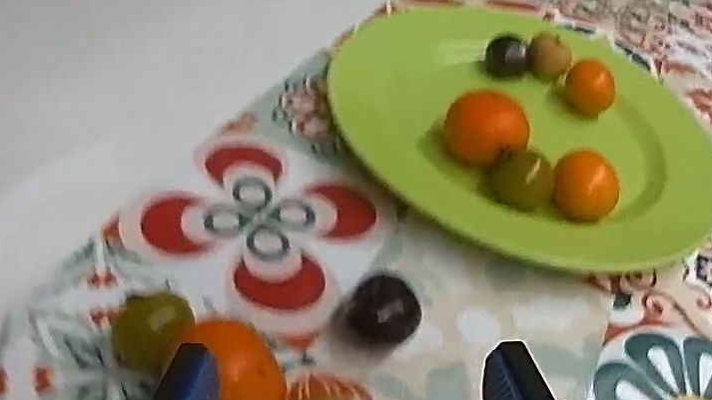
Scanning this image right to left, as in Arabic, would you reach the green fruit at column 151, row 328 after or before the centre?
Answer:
after
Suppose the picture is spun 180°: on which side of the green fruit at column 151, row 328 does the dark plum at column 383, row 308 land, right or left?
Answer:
left
